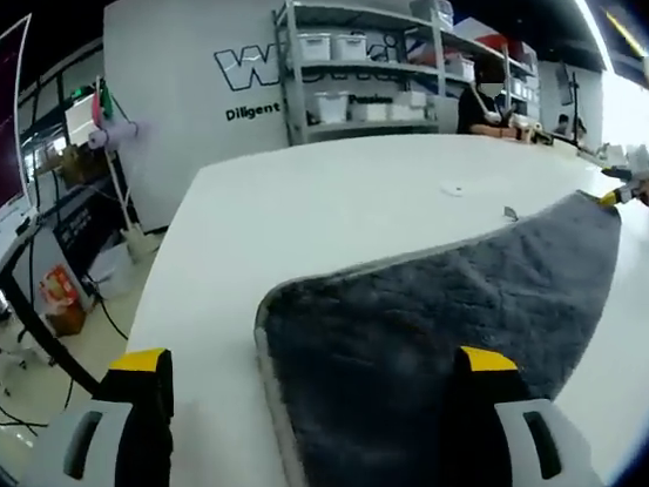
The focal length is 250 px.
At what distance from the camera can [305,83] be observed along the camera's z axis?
212.3 cm

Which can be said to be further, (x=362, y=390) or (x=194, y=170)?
(x=194, y=170)

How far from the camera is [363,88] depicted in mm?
2339

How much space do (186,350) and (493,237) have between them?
29.5 centimetres

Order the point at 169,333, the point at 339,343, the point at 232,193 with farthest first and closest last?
1. the point at 232,193
2. the point at 169,333
3. the point at 339,343

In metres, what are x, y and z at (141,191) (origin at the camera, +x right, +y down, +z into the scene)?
(-1.755, -0.504, 1.892)

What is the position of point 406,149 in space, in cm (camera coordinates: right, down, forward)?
(24.9, -28.0, 68.3)

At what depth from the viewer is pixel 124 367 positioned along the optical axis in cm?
5.9

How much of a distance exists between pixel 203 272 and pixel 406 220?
0.250m

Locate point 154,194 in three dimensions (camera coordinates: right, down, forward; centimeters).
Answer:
(-163.7, -48.2, 197.0)

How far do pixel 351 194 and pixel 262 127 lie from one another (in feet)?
7.181

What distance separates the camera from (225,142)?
212.6 cm

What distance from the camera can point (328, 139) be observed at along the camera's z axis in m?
2.419

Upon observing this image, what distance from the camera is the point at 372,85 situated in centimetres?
235.1

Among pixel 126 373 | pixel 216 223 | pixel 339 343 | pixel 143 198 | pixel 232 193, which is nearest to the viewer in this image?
pixel 126 373

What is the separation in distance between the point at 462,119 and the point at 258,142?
183.5 centimetres

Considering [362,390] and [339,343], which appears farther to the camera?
[339,343]

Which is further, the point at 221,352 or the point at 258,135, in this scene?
the point at 258,135

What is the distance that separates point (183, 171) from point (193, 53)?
1.186m

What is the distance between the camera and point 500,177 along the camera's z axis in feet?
1.487

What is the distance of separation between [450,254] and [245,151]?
241.3cm

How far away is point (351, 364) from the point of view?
125 mm

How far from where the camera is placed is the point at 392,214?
1.056ft
